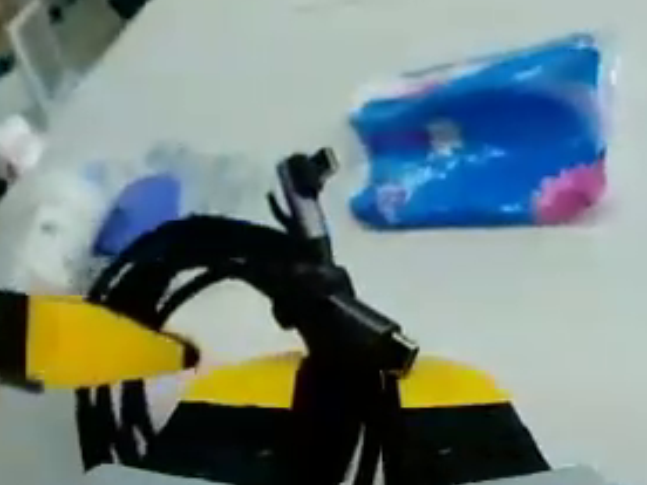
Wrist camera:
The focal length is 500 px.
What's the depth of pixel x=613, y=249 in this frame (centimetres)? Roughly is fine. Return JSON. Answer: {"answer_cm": 17}
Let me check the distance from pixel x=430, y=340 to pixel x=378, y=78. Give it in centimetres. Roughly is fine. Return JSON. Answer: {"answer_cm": 19}
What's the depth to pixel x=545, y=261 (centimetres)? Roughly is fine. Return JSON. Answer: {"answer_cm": 19}
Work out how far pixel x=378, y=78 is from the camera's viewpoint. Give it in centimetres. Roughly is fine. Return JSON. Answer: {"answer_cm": 31}
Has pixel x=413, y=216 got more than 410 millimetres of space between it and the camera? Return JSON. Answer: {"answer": false}
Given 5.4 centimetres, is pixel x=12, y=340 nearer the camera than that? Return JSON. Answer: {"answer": false}
